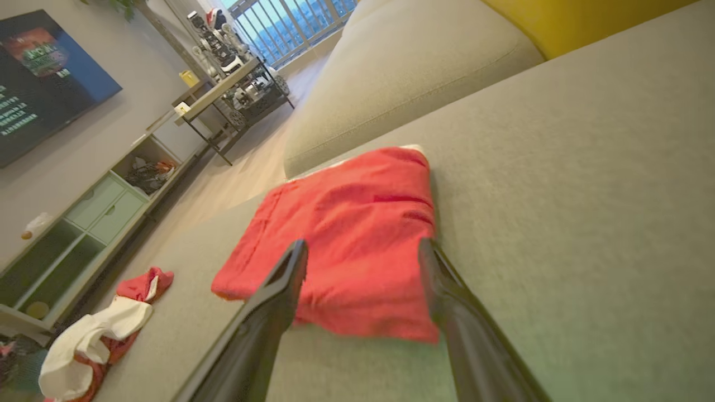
| how much farther point <151, 290> is than point <168, 384> | 12.9 cm |
| point <139, 90> vs point <376, 17> nearer camera | Point <376, 17> |
| point <180, 68> z-depth | 303.6 cm |
| range delta point <108, 288> minus point <473, 17> | 121.2 cm |
